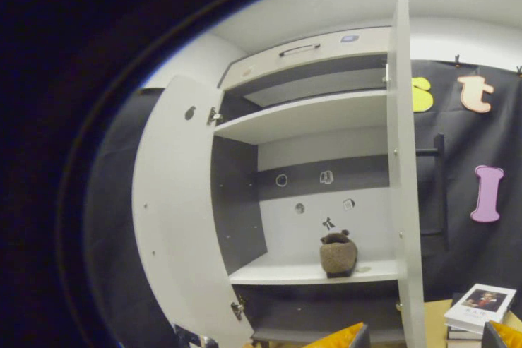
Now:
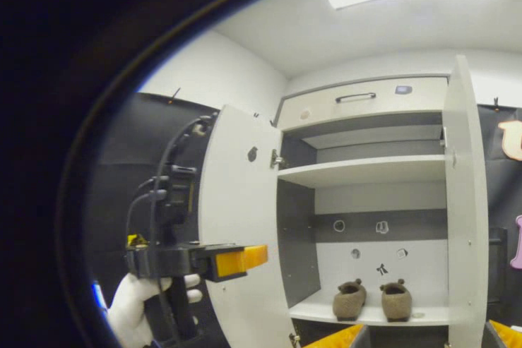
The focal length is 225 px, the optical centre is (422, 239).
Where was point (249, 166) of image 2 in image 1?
[185, 125]
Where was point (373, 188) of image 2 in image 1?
[316, 139]
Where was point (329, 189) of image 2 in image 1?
[272, 144]
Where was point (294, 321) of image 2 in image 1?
[235, 288]
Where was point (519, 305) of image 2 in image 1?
[482, 261]
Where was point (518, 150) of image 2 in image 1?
[477, 103]
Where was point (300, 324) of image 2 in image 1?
[241, 290]
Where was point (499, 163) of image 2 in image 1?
[457, 114]
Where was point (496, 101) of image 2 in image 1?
[457, 58]
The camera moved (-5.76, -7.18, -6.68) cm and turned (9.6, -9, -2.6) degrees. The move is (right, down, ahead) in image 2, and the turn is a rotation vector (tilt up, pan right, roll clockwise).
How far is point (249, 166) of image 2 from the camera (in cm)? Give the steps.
Match in image 1: (185, 125)
Lens distortion: too large to triangulate
Depth ≈ 38.6 cm
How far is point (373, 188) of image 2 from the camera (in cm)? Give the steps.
Match in image 1: (316, 139)
Lens distortion: too large to triangulate
Depth ≈ 83.9 cm
